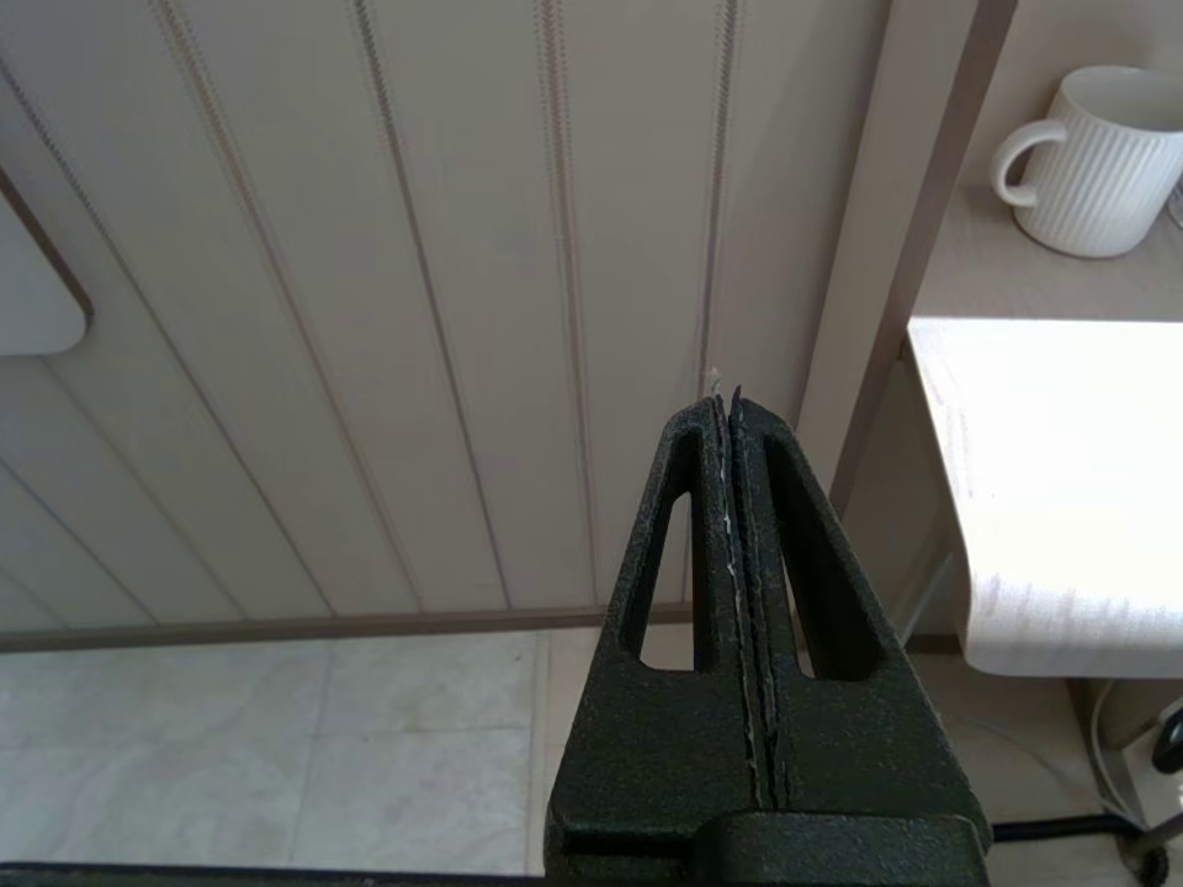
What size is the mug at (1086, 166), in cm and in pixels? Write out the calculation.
Physical size ≈ 12.6 cm
Opposite edges: (1041, 242), (1144, 71)
Apparent size = √((1144 − 1041)² + (242 − 71)²) = 200 px
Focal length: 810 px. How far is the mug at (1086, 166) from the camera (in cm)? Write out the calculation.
Distance = focal length × physical size / apparent size = 810 × 12.6 / 200 = 51.0 cm
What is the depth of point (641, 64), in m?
0.565
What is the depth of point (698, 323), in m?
0.752
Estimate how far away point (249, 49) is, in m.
0.549
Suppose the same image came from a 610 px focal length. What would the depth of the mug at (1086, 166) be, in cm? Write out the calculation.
Distance = focal length × physical size / apparent size = 610 × 12.6 / 200 = 38.4 cm
